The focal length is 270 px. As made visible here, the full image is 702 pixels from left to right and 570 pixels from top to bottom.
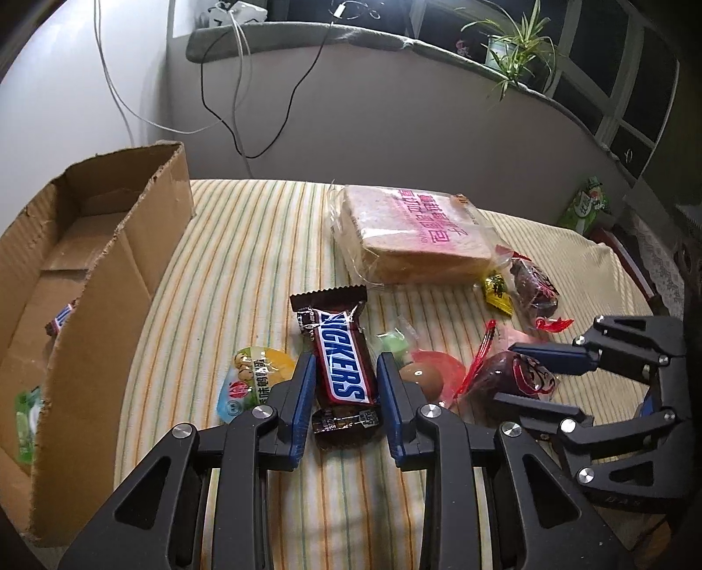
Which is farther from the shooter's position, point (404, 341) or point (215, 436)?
point (404, 341)

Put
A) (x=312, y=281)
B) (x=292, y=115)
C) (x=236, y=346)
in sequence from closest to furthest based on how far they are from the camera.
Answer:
(x=236, y=346)
(x=312, y=281)
(x=292, y=115)

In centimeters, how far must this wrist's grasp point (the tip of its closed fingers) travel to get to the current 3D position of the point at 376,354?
1.7

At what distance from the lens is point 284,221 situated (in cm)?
20.2

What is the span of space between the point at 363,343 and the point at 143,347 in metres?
0.125

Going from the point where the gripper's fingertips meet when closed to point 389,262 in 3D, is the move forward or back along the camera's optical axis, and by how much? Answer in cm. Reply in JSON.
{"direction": "forward", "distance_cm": 2.5}

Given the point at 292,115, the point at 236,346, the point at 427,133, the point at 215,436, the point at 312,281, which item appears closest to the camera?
the point at 215,436

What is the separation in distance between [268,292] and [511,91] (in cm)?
67.1

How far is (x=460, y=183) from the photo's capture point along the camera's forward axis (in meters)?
0.606

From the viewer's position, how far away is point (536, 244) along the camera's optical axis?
25.1cm

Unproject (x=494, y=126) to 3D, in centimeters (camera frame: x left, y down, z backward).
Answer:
(-35.1, -38.8, -47.7)

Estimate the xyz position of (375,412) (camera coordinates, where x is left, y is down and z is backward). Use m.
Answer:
(-0.014, 0.055, -0.113)

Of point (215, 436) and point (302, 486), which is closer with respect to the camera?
point (215, 436)

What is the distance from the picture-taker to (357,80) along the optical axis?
0.400m

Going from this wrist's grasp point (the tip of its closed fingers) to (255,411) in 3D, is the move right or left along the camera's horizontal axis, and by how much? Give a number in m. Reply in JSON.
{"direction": "left", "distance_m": 0.029}

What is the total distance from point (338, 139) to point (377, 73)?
167 millimetres

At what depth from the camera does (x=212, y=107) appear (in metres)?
0.395

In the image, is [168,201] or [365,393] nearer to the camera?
[365,393]

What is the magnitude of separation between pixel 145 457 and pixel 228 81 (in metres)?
0.568

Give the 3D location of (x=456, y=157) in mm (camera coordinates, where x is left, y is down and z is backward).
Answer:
(-265, -320, -549)

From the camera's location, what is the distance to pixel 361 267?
155mm

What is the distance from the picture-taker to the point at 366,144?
51.7 cm

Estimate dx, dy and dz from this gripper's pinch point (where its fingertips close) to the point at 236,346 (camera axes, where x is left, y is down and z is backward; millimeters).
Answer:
(58, -5, -3)

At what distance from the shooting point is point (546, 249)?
249mm

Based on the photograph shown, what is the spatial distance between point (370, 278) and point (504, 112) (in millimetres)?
615

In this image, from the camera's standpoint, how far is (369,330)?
0.154 metres

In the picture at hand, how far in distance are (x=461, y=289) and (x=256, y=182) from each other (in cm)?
20.5
